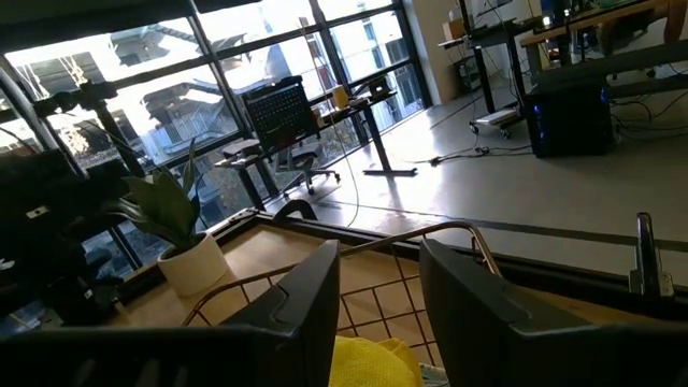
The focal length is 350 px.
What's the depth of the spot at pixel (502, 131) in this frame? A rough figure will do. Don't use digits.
Three hundred one centimetres.
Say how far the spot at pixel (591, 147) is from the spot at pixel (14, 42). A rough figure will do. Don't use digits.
Three hundred ninety-four centimetres.
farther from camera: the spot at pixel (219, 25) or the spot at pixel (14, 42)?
The spot at pixel (219, 25).
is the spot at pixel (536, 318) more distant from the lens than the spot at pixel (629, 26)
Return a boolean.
False
